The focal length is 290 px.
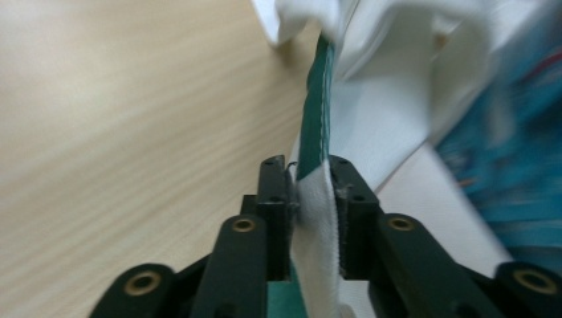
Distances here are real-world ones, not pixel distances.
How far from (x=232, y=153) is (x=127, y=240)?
0.241 ft

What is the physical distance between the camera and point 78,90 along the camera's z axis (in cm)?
18.8

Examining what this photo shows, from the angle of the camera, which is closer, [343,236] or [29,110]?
[343,236]

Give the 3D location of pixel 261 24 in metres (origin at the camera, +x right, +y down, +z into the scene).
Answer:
(-0.017, -0.117, 0.249)

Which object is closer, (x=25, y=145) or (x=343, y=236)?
(x=343, y=236)

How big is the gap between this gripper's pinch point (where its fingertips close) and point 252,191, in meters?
0.060

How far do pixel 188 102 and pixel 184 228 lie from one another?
8.7 cm

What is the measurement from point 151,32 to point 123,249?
0.169 metres

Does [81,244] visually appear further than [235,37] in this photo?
No

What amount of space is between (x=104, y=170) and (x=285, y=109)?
11.8 centimetres

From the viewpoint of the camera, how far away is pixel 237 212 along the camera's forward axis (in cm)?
15.8

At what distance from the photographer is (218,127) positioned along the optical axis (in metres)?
0.186

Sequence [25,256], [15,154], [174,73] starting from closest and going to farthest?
1. [25,256]
2. [15,154]
3. [174,73]

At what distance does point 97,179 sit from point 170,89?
0.249 ft

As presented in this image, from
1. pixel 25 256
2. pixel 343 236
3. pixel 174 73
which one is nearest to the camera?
pixel 343 236

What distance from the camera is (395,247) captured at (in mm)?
62

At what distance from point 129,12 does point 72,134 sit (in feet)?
0.406

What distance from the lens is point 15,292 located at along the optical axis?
127 mm

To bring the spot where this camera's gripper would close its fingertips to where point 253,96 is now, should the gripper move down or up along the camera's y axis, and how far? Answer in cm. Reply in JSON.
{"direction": "up", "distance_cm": 5.2}

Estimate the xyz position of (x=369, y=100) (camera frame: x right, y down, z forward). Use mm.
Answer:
(62, -42, 203)

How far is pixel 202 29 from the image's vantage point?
23.5 centimetres

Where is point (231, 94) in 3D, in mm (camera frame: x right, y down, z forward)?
(-35, -46, 203)

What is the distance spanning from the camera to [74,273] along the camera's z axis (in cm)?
13.3

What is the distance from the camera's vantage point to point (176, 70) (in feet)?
0.682

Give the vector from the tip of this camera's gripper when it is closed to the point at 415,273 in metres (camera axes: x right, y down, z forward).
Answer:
(0.016, 0.014, -0.060)

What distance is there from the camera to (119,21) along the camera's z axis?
227 mm

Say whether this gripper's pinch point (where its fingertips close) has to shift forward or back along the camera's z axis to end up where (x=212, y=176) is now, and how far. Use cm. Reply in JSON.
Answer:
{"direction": "forward", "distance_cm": 5.4}
